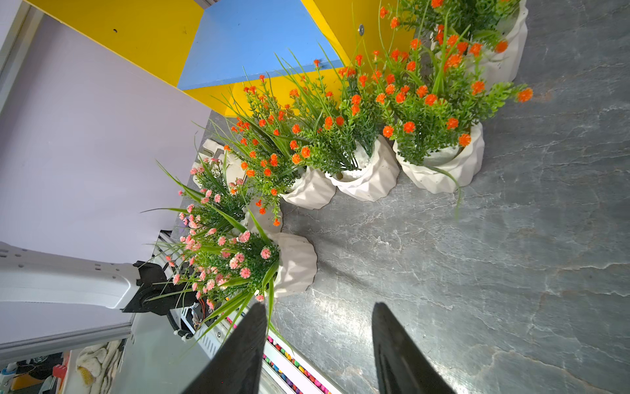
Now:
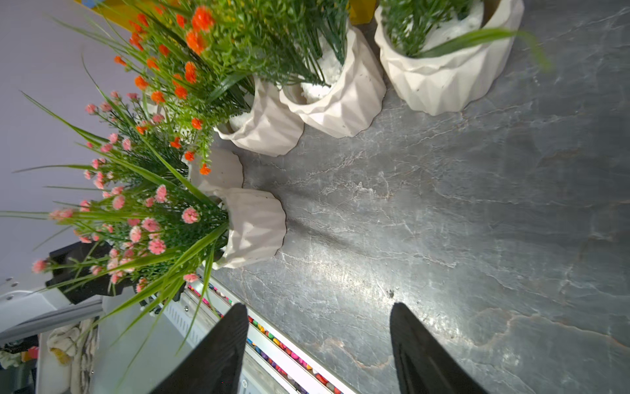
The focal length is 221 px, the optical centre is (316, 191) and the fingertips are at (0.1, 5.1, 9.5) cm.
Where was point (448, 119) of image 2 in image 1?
[444, 197]
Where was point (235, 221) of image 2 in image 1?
[283, 259]
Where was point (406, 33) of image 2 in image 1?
[412, 150]
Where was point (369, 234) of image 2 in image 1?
[385, 278]
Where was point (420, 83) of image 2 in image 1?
[422, 178]
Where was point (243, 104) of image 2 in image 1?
[298, 175]
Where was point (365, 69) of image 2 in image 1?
[386, 162]
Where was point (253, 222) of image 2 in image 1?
[295, 261]
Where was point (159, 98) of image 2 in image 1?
[251, 174]
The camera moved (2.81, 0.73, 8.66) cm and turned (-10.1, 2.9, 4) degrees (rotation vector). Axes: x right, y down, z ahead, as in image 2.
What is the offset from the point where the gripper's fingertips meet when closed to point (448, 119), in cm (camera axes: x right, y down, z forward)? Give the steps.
In image 1: (444, 197)
Lens distortion: small, but non-square pixels can throw off triangulation
Depth ≈ 20.2 cm
Right of the camera ≈ 12.0 cm
Down from the camera ≈ -6.1 cm
From the fingertips = (right, down, depth) − fingertips = (12.0, -6.1, 20.2) − (0.1, 5.1, 9.5) = (11.9, -11.2, 10.7) cm
Between the fingers? no
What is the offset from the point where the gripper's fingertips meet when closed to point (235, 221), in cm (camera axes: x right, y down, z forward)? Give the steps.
In image 1: (283, 259)
Lens distortion: small
Without the rotation = (283, 259) rotated by (10.1, -2.9, -4) degrees = (276, 221)
Shift in x = 276 − 235 = 41 px
Pixels from centre = 276 − 316 = -40 px
Depth = (focal length × move right − pixels from centre × move ahead) / shift = (221 × 2.81 − (-40) × 8.66) / 41 = (621.01 − (-346.4)) / 41 = 967.41 / 41 = 23.6 cm
Right of the camera ≈ -8.6 cm
Down from the camera ≈ 3.0 cm
From the fingertips = (right, down, depth) − fingertips = (-8.6, 3.0, 23.6) − (0.1, 5.1, 9.5) = (-8.7, -2.1, 14.1) cm
Between the fingers? no
